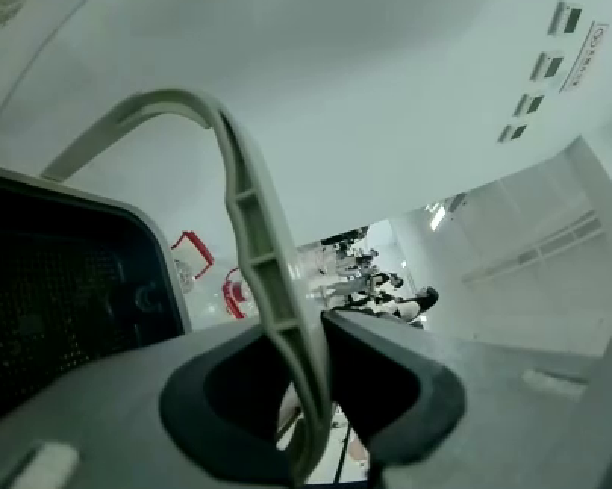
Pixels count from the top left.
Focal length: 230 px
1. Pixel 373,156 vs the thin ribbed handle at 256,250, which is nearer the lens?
thin ribbed handle at 256,250
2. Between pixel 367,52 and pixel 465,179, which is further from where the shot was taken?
pixel 465,179
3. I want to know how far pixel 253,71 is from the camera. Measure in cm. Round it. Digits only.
26
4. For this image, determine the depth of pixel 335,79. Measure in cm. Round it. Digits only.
30
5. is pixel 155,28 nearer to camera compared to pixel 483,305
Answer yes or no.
yes
